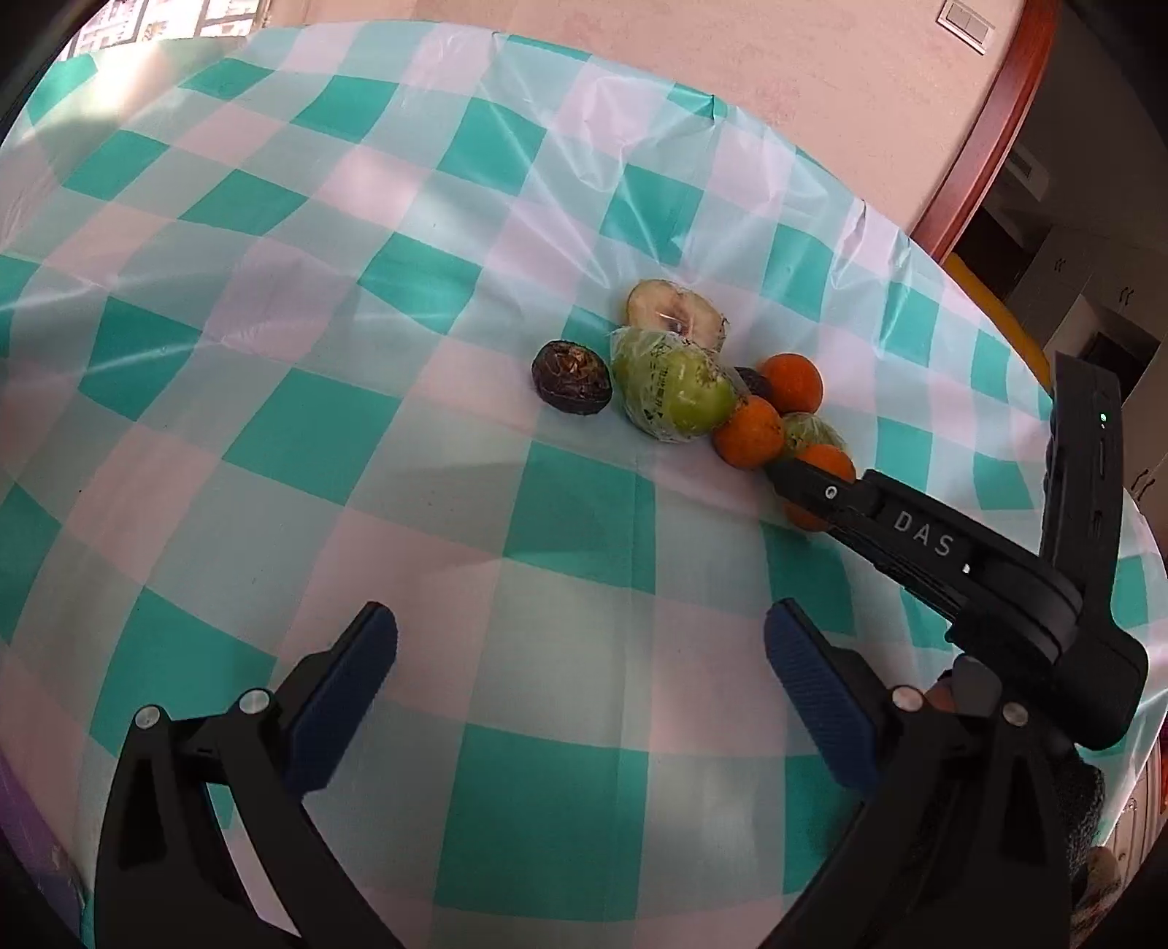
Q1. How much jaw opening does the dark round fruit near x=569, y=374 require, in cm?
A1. around 3.9 cm

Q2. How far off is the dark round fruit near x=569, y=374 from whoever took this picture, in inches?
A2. around 7.8 in

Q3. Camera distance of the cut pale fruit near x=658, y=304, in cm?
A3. around 24.5 cm

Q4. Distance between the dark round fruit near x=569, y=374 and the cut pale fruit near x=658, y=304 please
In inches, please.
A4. around 3.4 in

